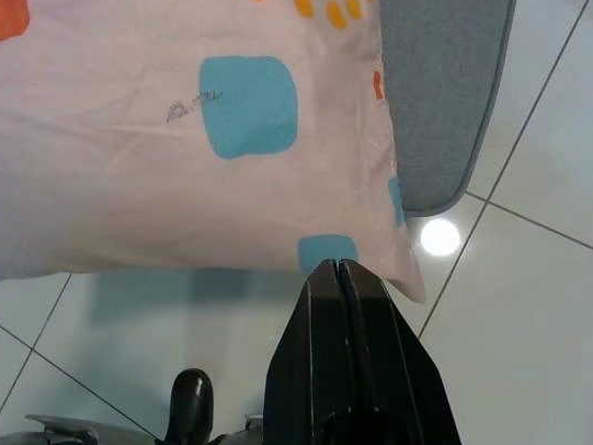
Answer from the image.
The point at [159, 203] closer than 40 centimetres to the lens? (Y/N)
Y

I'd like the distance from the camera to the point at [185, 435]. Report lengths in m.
About 0.675 metres

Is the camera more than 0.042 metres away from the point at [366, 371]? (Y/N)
Y

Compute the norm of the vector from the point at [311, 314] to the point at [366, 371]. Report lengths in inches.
About 0.6 inches

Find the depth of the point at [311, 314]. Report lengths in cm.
About 8.3 centimetres

